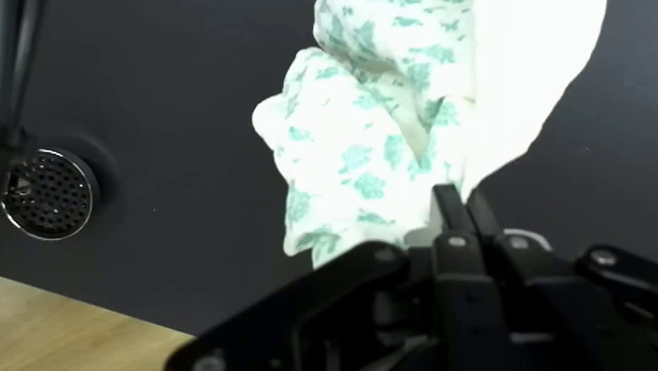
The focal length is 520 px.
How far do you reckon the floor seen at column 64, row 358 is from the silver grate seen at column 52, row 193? 1.122 m
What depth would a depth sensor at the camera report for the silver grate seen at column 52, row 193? 0.522 m
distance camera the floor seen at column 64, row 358 1.455 m
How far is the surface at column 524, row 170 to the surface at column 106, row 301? 0.463 m
